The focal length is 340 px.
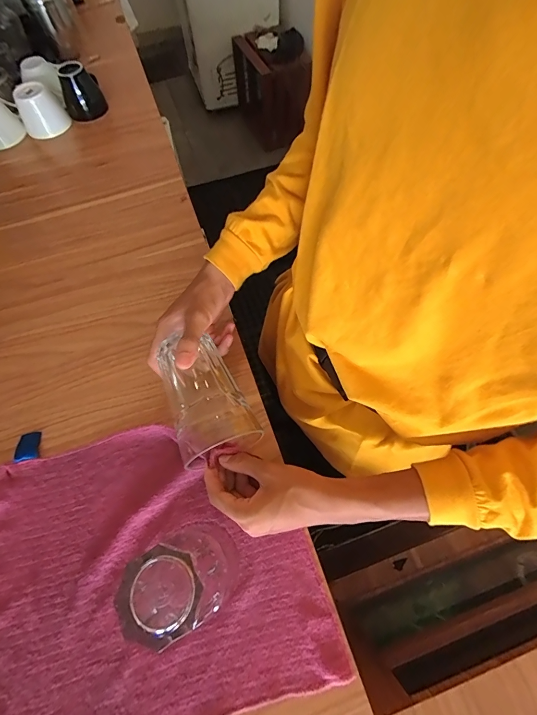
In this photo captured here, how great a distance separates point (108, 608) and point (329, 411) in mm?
310

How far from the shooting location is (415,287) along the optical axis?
23.7 centimetres

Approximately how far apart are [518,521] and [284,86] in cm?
217.2

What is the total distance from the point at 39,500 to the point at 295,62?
2.217 metres

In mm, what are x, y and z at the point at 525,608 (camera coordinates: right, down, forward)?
(366, 358, 489)

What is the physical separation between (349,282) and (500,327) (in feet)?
0.384

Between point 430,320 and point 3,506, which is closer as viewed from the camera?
point 430,320

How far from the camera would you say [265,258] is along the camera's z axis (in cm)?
41.5

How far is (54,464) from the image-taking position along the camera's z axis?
41.7 centimetres

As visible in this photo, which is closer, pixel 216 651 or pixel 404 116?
pixel 404 116

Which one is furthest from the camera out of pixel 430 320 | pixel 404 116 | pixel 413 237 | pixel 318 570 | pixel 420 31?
pixel 318 570

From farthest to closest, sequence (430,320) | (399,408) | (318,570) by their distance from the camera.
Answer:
(318,570) → (399,408) → (430,320)

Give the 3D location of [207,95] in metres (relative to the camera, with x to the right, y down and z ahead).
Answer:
(-0.380, -1.624, 2.126)

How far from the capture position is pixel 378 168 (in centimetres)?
21.9

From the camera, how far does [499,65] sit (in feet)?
0.477

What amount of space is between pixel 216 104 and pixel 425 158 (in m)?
2.549

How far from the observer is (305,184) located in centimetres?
39.2

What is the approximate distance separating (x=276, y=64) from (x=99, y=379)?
201.2 cm

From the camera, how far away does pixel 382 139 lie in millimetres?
209

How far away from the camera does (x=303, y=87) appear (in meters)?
1.853

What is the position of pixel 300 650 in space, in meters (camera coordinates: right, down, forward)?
(0.031, 0.284, 0.331)

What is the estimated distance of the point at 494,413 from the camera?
0.825ft
